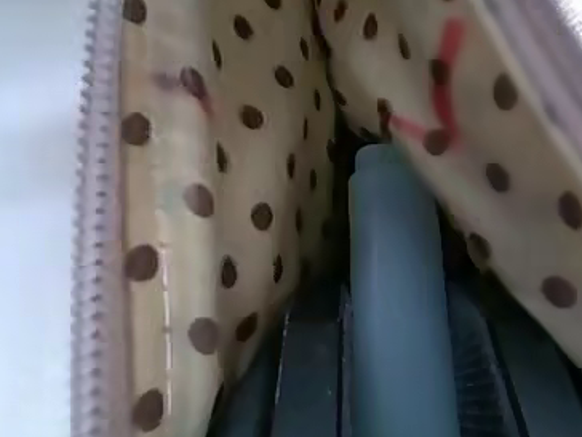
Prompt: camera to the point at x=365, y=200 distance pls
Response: 7.8 centimetres

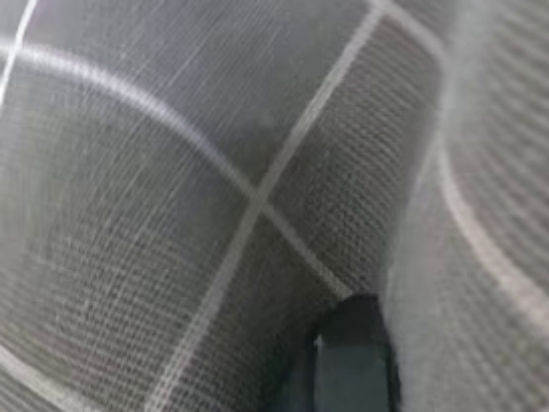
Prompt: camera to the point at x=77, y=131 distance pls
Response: 8.7 centimetres

